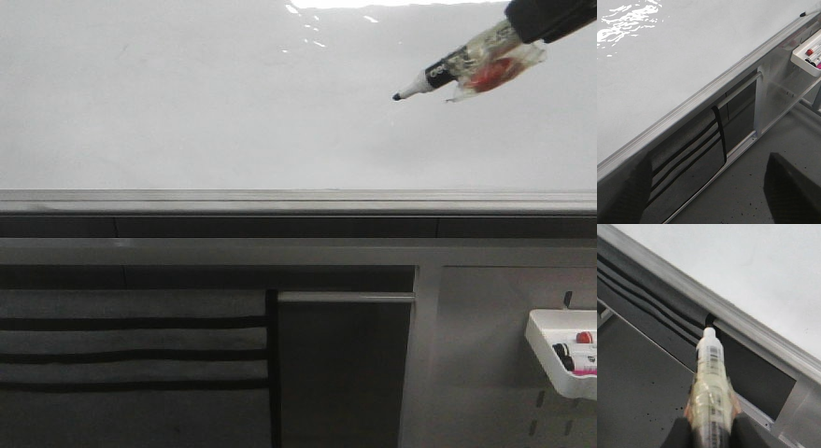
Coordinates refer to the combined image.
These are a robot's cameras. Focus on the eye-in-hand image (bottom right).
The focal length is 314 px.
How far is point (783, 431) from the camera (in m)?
0.62
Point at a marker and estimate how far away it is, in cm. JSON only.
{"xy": [711, 369], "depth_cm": 14.1}
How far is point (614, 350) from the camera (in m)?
1.24
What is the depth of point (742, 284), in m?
0.28
